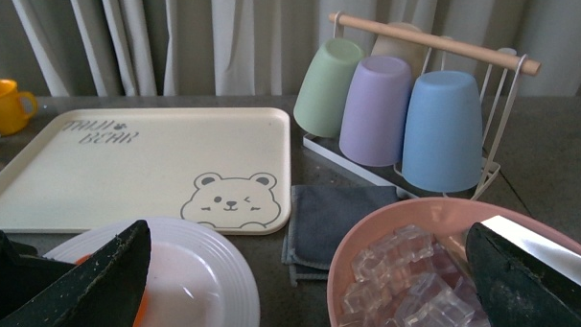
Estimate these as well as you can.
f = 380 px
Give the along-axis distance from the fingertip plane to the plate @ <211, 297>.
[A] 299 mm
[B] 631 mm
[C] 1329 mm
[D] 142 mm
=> [D] 142 mm
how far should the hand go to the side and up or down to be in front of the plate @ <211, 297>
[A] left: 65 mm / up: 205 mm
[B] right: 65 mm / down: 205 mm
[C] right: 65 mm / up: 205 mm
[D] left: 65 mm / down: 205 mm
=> [D] left: 65 mm / down: 205 mm
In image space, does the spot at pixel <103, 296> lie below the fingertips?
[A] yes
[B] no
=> [A] yes
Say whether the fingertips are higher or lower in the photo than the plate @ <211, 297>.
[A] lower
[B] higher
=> [B] higher
